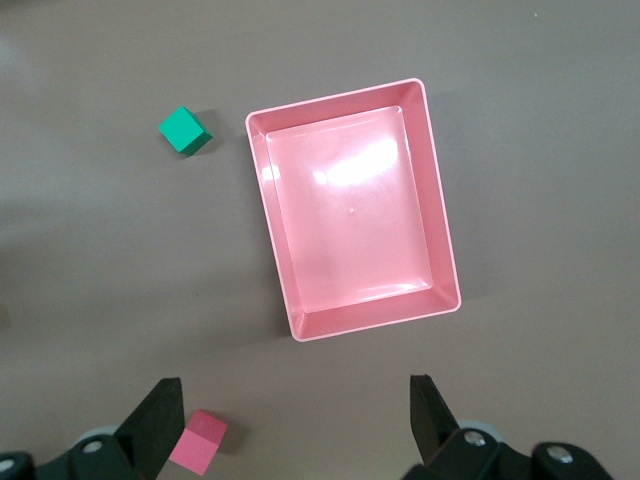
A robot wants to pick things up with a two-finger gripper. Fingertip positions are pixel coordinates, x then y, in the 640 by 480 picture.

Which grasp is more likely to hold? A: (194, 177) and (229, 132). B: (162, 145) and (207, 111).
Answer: B

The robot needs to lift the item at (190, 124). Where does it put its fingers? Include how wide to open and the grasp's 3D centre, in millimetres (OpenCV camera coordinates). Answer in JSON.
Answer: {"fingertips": [[170, 147], [206, 117]], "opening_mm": 71, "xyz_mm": [-205, -167, 590]}

